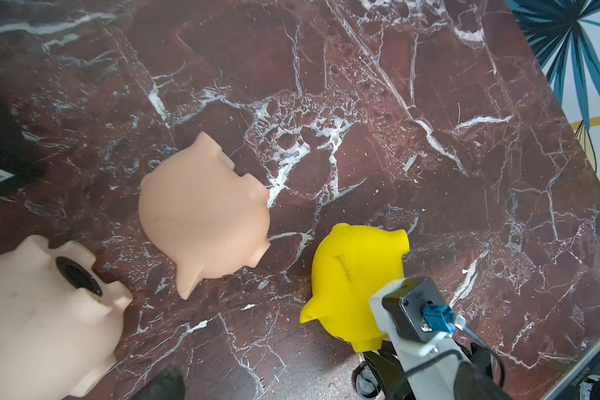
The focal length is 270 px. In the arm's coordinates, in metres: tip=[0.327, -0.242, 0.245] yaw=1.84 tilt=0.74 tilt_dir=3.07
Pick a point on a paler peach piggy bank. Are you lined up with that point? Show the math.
Paler peach piggy bank: pixel (21, 314)
Spot straight below the gripper: (259, 312)
Offset right in the image ≈ -0.165 m
Offset up in the image ≈ 0.011 m
Image right, in the arm's axes = (cos(yaw), sin(yaw)) = (cos(1.84), sin(1.84)) = (-0.266, 0.964)
Image up, in the arm's axes = (-sin(yaw), cos(yaw)) = (-0.964, -0.266)
Move = offset right · image right + offset up · image up = -0.165 · (-0.266, 0.964) + 0.011 · (-0.964, -0.266) = (0.033, -0.162) m
Goal = tip + move = (0.327, -0.242) + (0.033, -0.162) = (0.360, -0.404) m
Length of the move = √(0.033² + (-0.162)²) = 0.165 m
Lined up (within 0.02 m)? 0.165 ≥ 0.02, so no
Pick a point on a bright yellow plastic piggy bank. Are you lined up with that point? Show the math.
Bright yellow plastic piggy bank: pixel (350, 280)
Spot straight below the gripper: (259, 312)
Offset right in the image ≈ 0.075 m
Offset up in the image ≈ 0.031 m
Image right, in the arm's axes = (cos(yaw), sin(yaw)) = (cos(1.84), sin(1.84)) = (-0.266, 0.964)
Image up, in the arm's axes = (-sin(yaw), cos(yaw)) = (-0.964, -0.266)
Move = offset right · image right + offset up · image up = 0.075 · (-0.266, 0.964) + 0.031 · (-0.964, -0.266) = (-0.050, 0.064) m
Goal = tip + move = (0.327, -0.242) + (-0.050, 0.064) = (0.277, -0.178) m
Length of the move = √((-0.050)² + 0.064²) = 0.081 m
Lined up (within 0.02 m)? 0.081 ≥ 0.02, so no
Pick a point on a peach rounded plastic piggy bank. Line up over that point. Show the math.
Peach rounded plastic piggy bank: pixel (203, 220)
Spot straight below the gripper: (259, 312)
Offset right in the image ≈ -0.056 m
Offset up in the image ≈ 0.076 m
Image right, in the arm's axes = (cos(yaw), sin(yaw)) = (cos(1.84), sin(1.84)) = (-0.266, 0.964)
Image up, in the arm's axes = (-sin(yaw), cos(yaw)) = (-0.964, -0.266)
Move = offset right · image right + offset up · image up = -0.056 · (-0.266, 0.964) + 0.076 · (-0.964, -0.266) = (-0.058, -0.074) m
Goal = tip + move = (0.327, -0.242) + (-0.058, -0.074) = (0.269, -0.316) m
Length of the move = √((-0.058)² + (-0.074)²) = 0.094 m
Lined up already (within 0.02 m)? 0.094 ≥ 0.02, so no
